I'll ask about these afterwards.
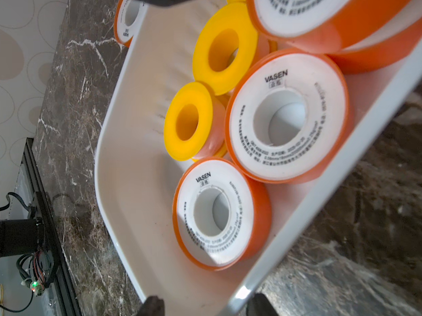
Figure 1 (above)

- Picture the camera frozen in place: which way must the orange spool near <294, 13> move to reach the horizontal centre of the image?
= left
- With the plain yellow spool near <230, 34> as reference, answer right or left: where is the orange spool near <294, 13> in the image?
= right
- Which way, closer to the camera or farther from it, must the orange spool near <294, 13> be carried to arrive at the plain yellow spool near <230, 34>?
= farther
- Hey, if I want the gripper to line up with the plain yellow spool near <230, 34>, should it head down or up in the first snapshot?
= up
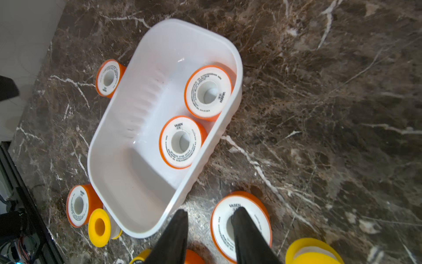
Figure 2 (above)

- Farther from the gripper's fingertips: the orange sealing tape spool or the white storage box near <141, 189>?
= orange sealing tape spool
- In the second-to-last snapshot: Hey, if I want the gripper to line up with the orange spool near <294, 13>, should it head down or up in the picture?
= up
